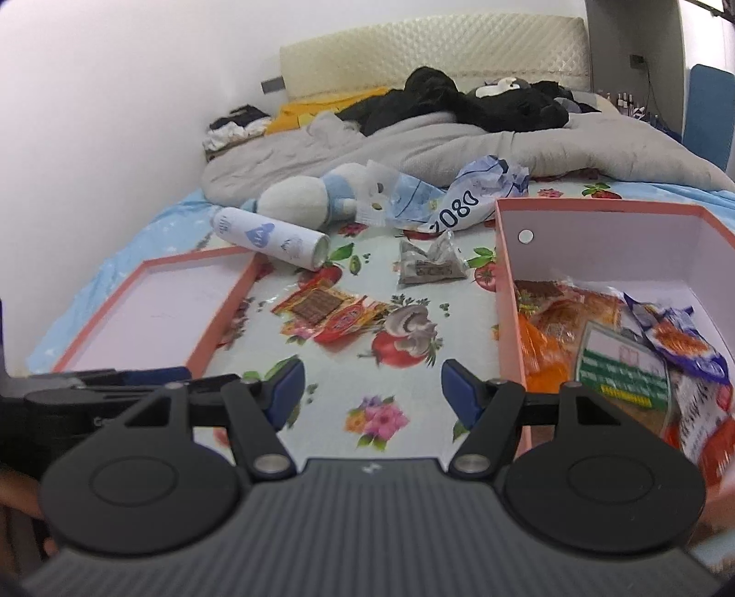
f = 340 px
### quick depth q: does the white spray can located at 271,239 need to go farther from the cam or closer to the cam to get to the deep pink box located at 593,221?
Closer

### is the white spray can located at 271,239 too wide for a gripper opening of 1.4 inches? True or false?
True

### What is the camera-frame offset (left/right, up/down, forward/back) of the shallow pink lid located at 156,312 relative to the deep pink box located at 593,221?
Left: 24.6 inches, down: 4.8 inches and forward: 6.4 inches

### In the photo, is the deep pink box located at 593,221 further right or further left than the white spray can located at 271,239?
Right

